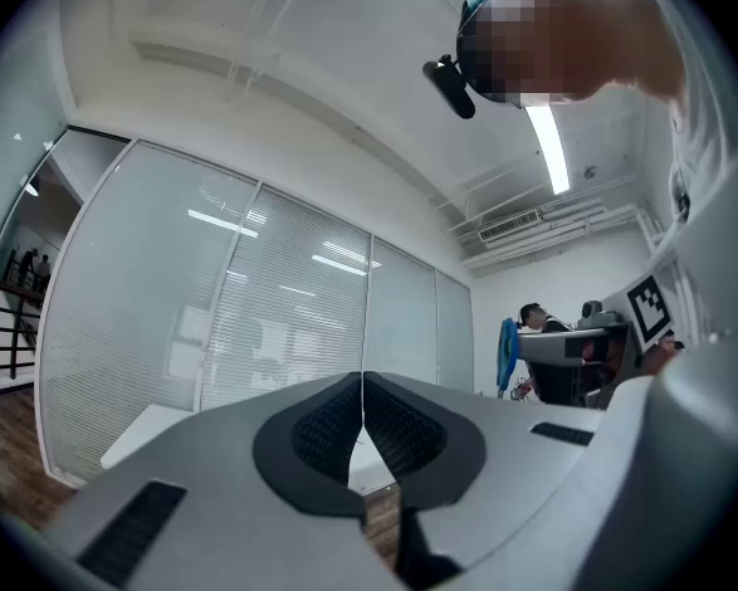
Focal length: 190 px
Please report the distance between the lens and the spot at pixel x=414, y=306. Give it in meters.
2.04 metres

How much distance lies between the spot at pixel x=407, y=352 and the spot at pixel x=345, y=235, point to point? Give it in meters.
1.28 metres

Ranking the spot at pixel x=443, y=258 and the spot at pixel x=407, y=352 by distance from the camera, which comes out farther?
the spot at pixel x=443, y=258

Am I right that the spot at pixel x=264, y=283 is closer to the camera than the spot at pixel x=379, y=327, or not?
yes

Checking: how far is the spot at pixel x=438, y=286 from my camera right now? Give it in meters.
2.45 metres

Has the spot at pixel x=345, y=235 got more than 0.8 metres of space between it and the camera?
yes

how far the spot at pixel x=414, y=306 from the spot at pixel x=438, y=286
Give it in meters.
0.64 metres

